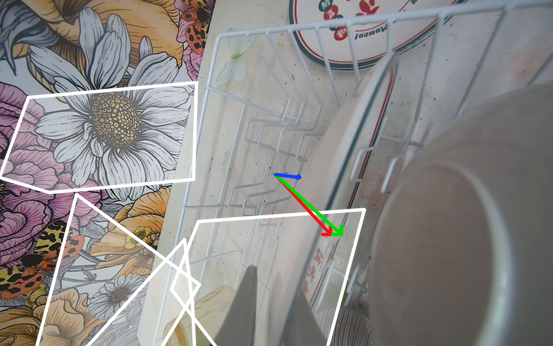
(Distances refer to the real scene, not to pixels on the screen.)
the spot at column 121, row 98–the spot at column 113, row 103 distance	0.02 metres
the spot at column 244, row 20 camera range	0.36 metres
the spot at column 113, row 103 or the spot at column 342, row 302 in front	The spot at column 342, row 302
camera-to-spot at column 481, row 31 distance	0.18 metres
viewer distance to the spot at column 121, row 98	0.38 metres
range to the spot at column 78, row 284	0.44 metres
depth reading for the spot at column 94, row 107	0.35 metres
